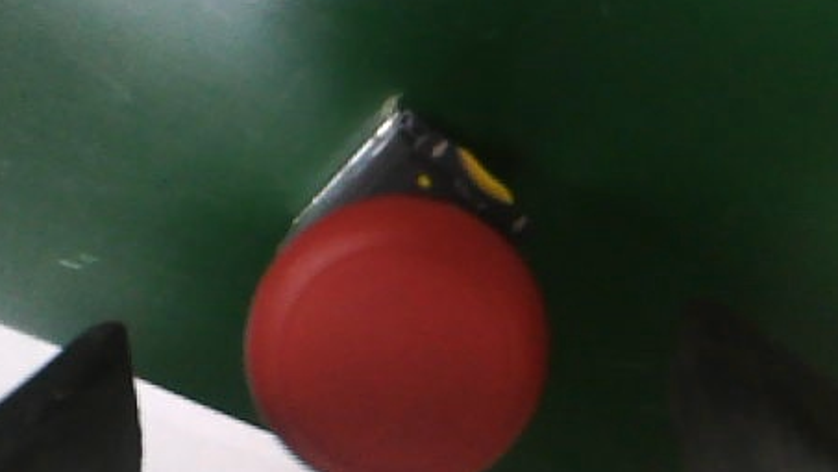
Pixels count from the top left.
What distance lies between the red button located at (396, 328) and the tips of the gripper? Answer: 0.9 cm
